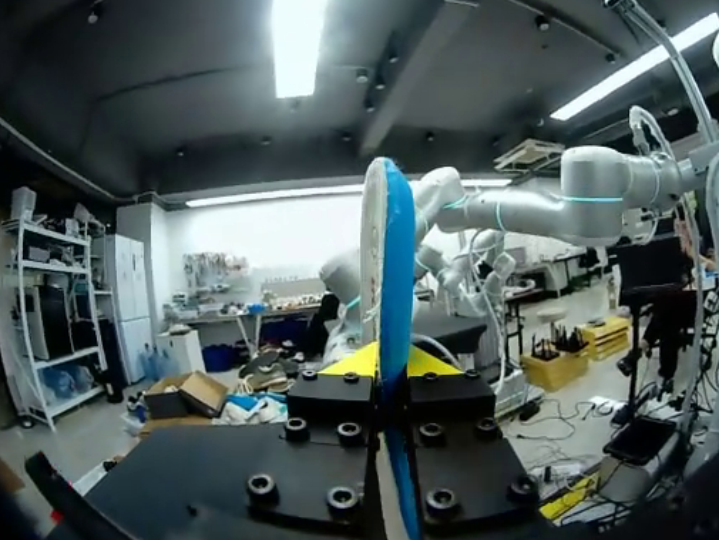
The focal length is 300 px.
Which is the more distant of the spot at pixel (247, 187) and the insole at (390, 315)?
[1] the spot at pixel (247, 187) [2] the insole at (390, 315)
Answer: 1
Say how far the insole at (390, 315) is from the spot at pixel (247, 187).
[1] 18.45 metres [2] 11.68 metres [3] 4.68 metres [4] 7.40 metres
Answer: 3
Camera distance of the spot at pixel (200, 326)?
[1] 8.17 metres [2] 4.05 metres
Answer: 2
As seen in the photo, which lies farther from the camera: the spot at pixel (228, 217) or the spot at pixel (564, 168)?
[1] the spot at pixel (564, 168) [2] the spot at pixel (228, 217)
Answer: 2
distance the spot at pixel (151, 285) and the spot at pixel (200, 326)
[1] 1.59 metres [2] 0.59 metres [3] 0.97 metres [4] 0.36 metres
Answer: 3
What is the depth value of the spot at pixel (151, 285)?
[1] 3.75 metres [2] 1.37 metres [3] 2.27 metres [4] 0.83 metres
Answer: 1
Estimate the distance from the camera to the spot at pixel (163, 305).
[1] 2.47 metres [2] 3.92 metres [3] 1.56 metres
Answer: 2
